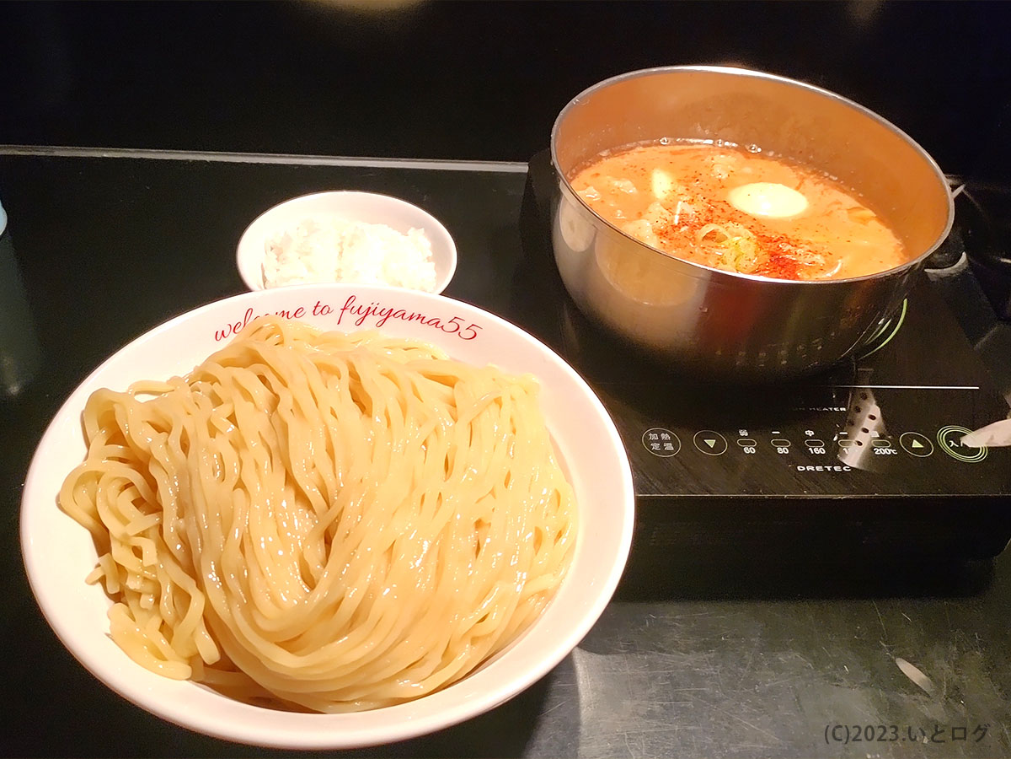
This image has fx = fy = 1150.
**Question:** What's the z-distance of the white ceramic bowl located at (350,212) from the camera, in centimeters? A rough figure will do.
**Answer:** From the viewpoint of this photo, the white ceramic bowl located at (350,212) is 65 cm away.

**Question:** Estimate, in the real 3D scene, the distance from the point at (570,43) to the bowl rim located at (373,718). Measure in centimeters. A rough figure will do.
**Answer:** Measured point to point, the point at (570,43) and the bowl rim located at (373,718) are 42 cm apart.

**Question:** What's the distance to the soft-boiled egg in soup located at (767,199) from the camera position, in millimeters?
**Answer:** In camera coordinates, the soft-boiled egg in soup located at (767,199) has a depth of 620 mm.

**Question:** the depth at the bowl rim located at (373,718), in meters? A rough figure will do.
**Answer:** The depth of the bowl rim located at (373,718) is 0.40 m.

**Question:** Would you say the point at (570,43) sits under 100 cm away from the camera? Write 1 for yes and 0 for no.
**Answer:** 1

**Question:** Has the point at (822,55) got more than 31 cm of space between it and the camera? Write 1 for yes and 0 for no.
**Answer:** 1

